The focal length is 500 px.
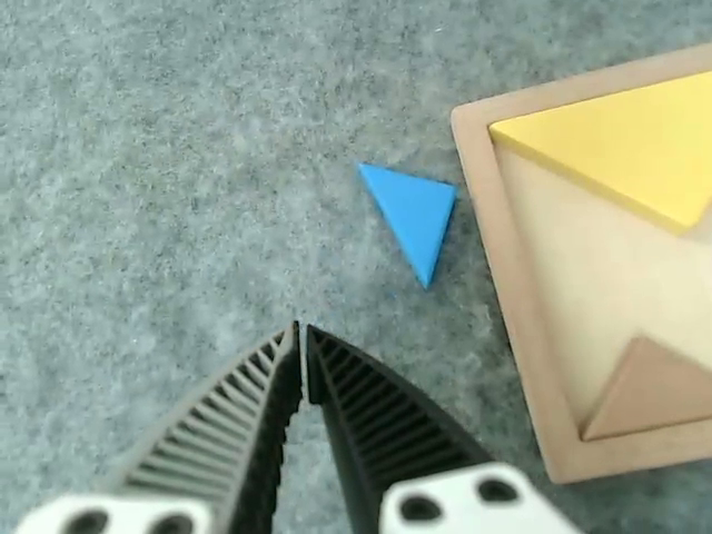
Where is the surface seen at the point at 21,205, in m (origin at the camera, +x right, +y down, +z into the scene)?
(-0.139, -0.027, 0.210)

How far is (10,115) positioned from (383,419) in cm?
22.6

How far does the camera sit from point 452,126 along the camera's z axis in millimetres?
177

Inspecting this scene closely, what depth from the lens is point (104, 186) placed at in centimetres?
20.5

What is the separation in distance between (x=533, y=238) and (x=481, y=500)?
0.365 ft

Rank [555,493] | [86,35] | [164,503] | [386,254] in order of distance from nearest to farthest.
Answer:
[164,503]
[555,493]
[386,254]
[86,35]

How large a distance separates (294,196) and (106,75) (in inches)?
4.19

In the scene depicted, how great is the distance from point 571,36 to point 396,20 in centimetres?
6.6

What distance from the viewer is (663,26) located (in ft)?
0.59

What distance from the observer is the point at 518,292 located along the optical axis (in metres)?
0.16

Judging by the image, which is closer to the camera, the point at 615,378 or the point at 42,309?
the point at 615,378

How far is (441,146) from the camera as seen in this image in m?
0.18

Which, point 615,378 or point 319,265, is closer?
point 615,378

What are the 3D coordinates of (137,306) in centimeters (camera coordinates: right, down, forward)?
(-8.2, 1.4, 18.9)

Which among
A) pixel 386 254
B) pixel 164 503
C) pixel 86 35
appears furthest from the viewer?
pixel 86 35

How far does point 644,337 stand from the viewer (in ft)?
0.50

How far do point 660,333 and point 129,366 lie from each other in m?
0.18

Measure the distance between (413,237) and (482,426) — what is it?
64mm

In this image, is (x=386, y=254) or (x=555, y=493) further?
(x=386, y=254)

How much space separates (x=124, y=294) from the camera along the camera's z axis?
0.627 ft

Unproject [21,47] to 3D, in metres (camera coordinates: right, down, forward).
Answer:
(-0.154, -0.103, 0.232)

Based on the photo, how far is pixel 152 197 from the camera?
199mm

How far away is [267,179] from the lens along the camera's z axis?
0.630 ft
